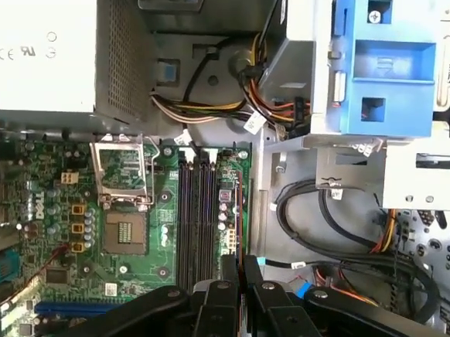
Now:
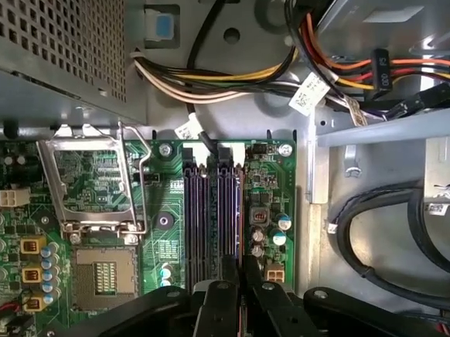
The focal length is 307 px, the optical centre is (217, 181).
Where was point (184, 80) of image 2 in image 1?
[181, 109]
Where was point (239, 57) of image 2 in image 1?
[217, 94]
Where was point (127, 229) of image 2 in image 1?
[141, 201]
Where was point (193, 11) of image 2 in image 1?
[189, 64]
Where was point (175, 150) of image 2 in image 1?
[173, 152]
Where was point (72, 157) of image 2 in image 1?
[107, 153]
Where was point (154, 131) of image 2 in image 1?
[160, 139]
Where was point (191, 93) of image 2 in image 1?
[185, 116]
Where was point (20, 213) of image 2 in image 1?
[71, 189]
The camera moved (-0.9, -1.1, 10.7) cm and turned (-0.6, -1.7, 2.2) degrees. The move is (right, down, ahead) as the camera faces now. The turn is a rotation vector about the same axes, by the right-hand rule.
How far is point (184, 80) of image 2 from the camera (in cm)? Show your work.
Match in image 1: (181, 109)
Lens distortion: small
With the camera's turn undone = (181, 109) rotated by (0.6, 1.7, -2.2) degrees = (187, 107)
Shift in y = 107 - 80 = 27 px
Pixels from centre = 107 - 181 = -74 px
Depth = (focal length × move down - pixels from centre × move ahead) / shift = (307 × (-1.1) - (-74) × 10.7) / 27 = (-337.7 - (-791.8)) / 27 = 454.1 / 27 = 16.8 cm
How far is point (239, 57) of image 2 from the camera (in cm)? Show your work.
Match in image 1: (217, 94)
Lens distortion: small
With the camera's turn undone = (217, 94) rotated by (0.6, 1.7, -2.2) degrees = (223, 90)
Shift in y = 90 - 57 = 33 px
Pixels from centre = 90 - 181 = -91 px
Depth = (focal length × move down - pixels from centre × move ahead) / shift = (307 × (-1.1) - (-91) × 10.7) / 33 = (-337.7 - (-973.7)) / 33 = 636 / 33 = 19.3 cm
